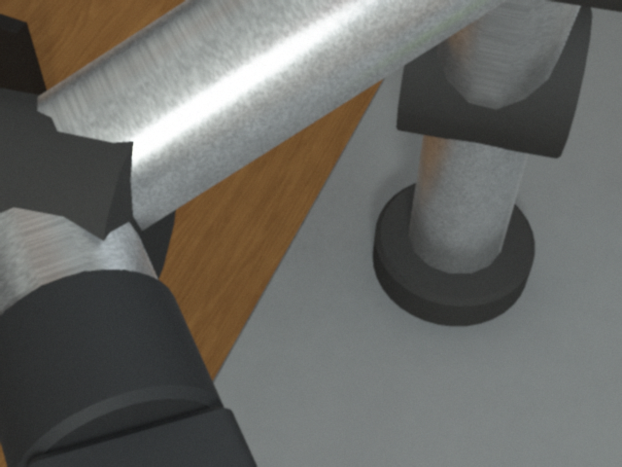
the camera and the point at (322, 447) more than 35 inches apart?
Nope.

The point at (402, 241) or the point at (219, 450): which one is nearer the camera?
point at (219, 450)

the point at (547, 33) further from lens than the point at (418, 276)
Nope.

Give the depth of the point at (398, 208) relative to the camera. (in inches) Number only.
28.1

Checking: how far is the point at (547, 33) from the point at (219, 450)? (in inches) Number only.
9.9

